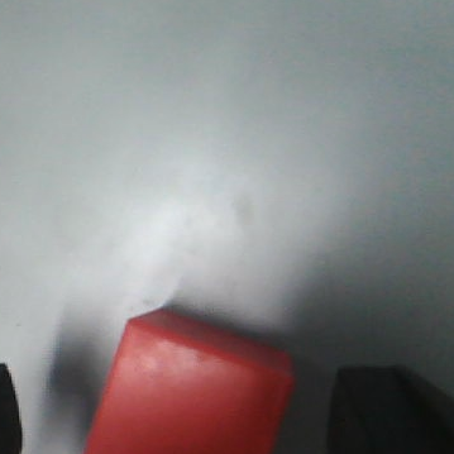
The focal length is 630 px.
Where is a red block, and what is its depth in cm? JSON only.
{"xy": [190, 414], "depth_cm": 11.7}
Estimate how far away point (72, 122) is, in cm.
16.1
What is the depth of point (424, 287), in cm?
14.6
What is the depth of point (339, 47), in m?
0.151
